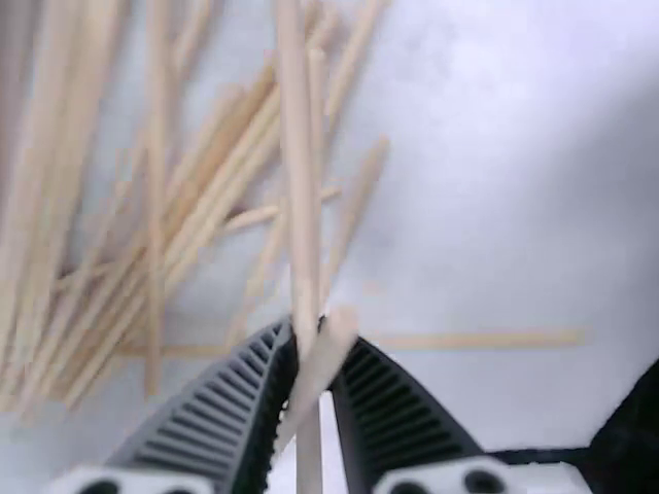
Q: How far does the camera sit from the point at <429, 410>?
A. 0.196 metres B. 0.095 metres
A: B. 0.095 metres
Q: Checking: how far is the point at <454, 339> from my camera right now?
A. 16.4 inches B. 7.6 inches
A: B. 7.6 inches
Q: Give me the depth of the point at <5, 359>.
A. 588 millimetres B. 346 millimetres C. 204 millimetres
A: C. 204 millimetres
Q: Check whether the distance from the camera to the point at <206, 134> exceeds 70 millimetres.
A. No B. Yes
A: B. Yes
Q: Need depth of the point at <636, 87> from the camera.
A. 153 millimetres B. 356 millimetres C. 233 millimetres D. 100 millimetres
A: A. 153 millimetres
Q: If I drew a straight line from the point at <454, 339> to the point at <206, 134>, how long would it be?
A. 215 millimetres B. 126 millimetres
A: B. 126 millimetres
